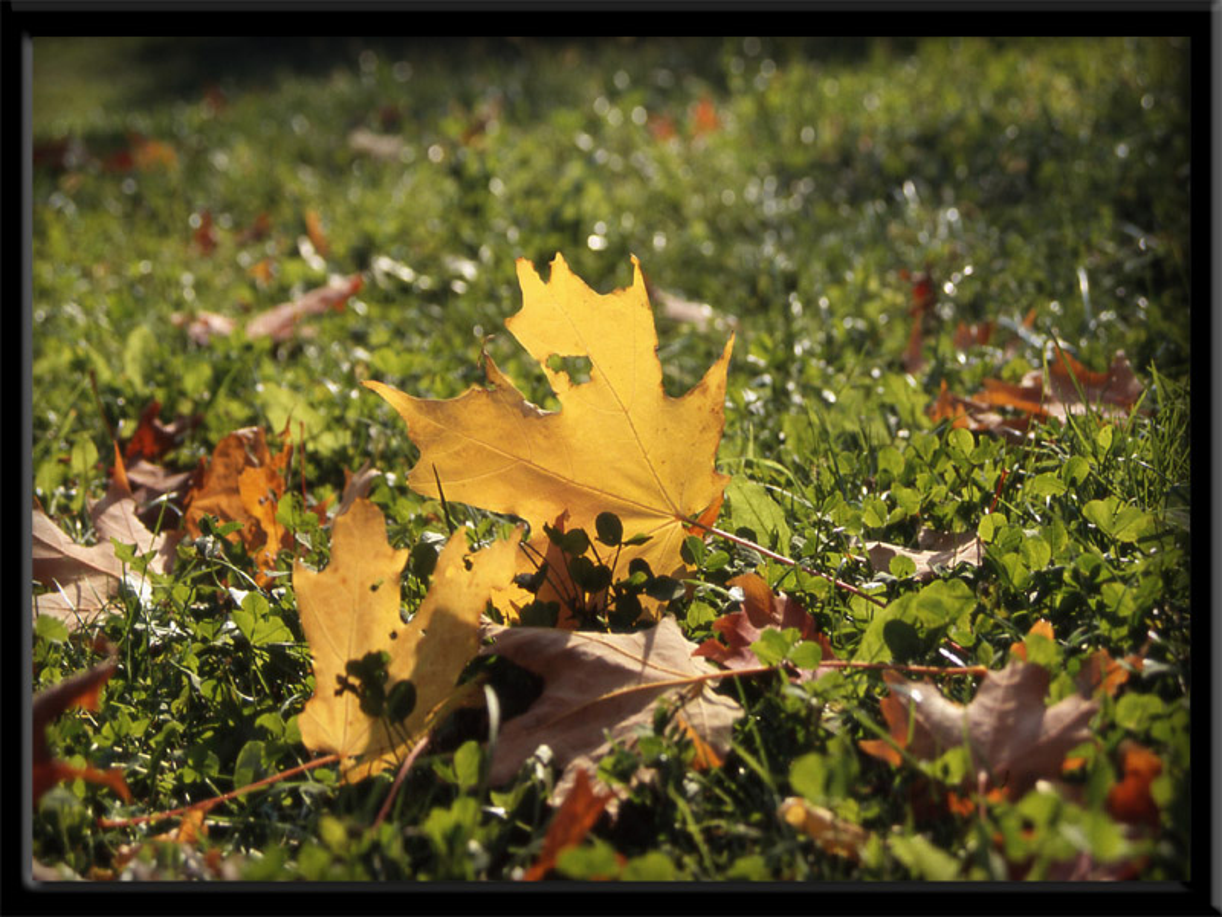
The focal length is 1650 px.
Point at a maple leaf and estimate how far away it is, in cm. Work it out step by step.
Position in the image: (588, 424)
Opposite edges: (365, 384), (714, 451)
Size in the image = √((714 - 365)² + (451 - 384)²) = 355 px
True size ≈ 11.2 cm
Distance = focal length · true size / size in the image = 1650 · 11.2 / 355 = 52.1 cm
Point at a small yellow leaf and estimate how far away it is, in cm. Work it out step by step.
Position in the image: (379, 625)
Opposite edges: (345, 778), (455, 534)
Size in the image = √((455 - 345)² + (778 - 534)²) = 268 px
True size ≈ 7.8 cm
Distance = focal length · true size / size in the image = 1650 · 7.8 / 268 = 48.0 cm
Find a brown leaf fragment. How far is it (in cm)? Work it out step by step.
Position in the image: (602, 694)
Opposite edges: (504, 725), (737, 703)
Size in the image = √((737 - 504)² + (725 - 703)²) = 234 px
True size ≈ 6.9 cm
Distance = focal length · true size / size in the image = 1650 · 6.9 / 234 = 48.7 cm
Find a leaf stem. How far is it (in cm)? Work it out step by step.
Position in the image: (220, 798)
Opposite edges: (98, 826), (339, 758)
Size in the image = √((339 - 98)² + (826 - 758)²) = 250 px
True size ≈ 7.4 cm
Distance = focal length · true size / size in the image = 1650 · 7.4 / 250 = 48.8 cm
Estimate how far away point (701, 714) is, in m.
0.48
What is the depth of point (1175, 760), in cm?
43.4
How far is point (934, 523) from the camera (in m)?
0.59
